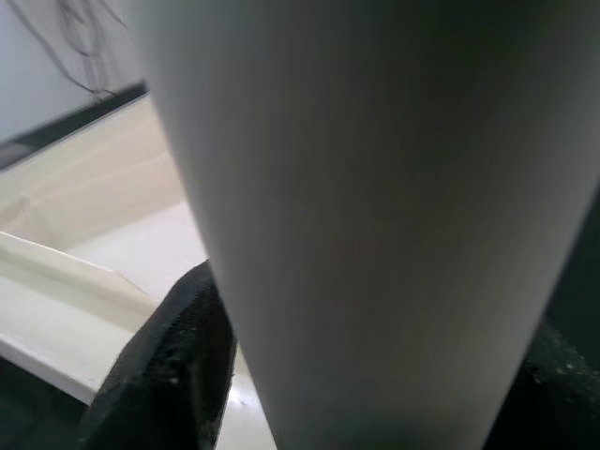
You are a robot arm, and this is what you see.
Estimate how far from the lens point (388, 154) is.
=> 4 cm
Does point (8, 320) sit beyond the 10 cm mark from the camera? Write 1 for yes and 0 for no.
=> 1
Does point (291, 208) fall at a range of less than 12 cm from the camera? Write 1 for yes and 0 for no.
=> 1
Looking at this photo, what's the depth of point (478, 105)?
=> 4 cm
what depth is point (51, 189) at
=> 32 cm
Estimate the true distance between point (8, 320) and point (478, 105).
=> 26 cm
